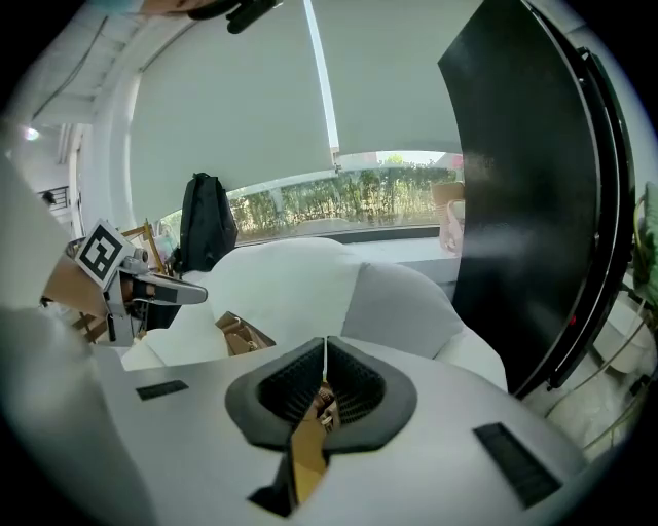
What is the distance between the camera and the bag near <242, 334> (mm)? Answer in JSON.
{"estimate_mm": 254}
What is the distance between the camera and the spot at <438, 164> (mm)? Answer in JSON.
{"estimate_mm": 625}
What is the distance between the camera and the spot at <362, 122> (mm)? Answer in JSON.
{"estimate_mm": 497}
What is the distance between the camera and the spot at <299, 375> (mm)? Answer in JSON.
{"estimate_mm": 73}
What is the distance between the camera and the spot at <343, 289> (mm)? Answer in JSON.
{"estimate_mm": 361}
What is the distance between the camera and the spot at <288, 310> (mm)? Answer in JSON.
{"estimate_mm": 364}
